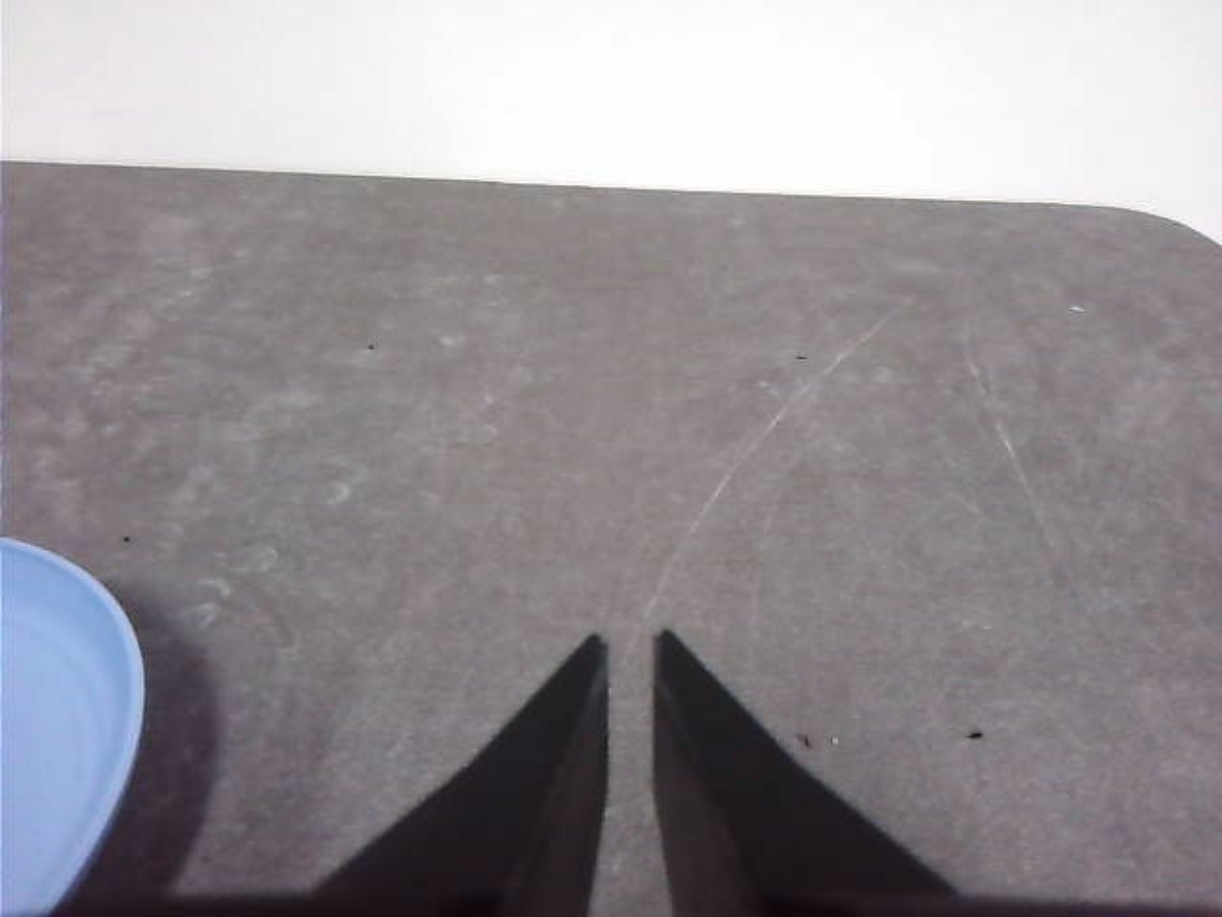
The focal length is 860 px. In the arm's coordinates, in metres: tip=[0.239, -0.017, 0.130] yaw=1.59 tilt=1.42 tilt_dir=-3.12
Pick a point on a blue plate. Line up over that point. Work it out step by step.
Blue plate: at (69, 654)
Where the gripper would land: below the picture
Gap right in the picture ~ -0.162 m
Gap up in the picture ~ 0.095 m
Picture right, in the arm's axes = (cos(yaw), sin(yaw)) = (cos(1.59), sin(1.59)) = (-0.019, 1.000)
Picture up, in the arm's axes = (-sin(yaw), cos(yaw)) = (-1.000, -0.019)
Move = gap right * picture right + gap up * picture up = -0.162 * (-0.019, 1.000) + 0.095 * (-1.000, -0.019) = (-0.092, -0.164) m
Goal = tip + move = (0.239, -0.017) + (-0.092, -0.164) = (0.147, -0.181) m
Length of the move = sqrt((-0.092)**2 + (-0.164)**2) = 0.188 m
Already lined up (within 0.02 m)? 0.188 >= 0.02, so no
